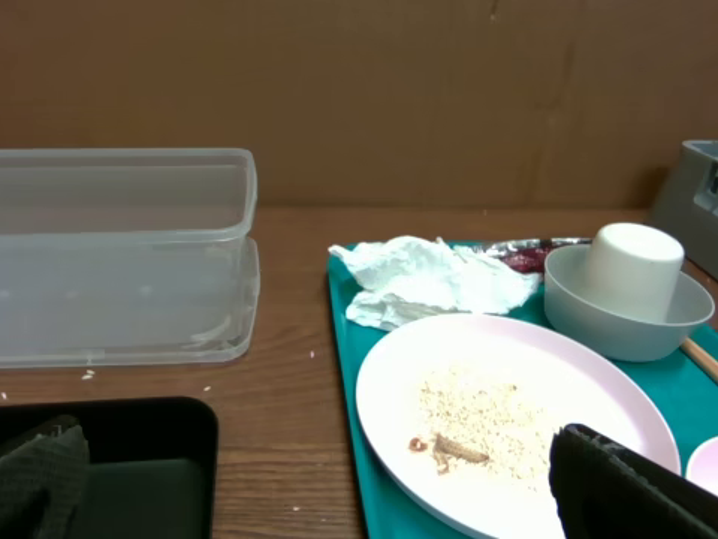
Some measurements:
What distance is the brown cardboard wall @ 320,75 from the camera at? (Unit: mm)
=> 544 mm from the camera.
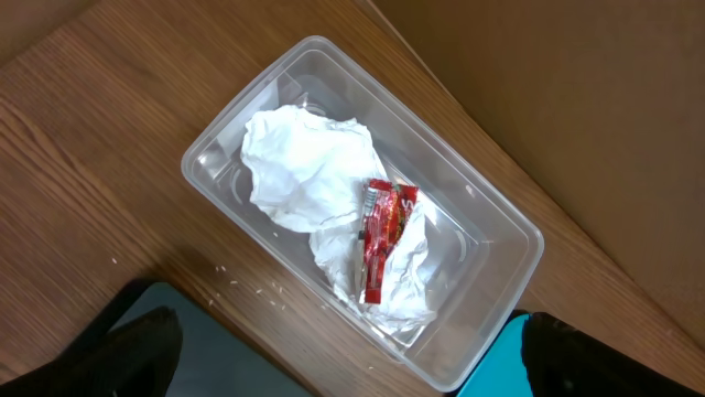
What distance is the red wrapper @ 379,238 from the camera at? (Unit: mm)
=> 387 mm from the camera.
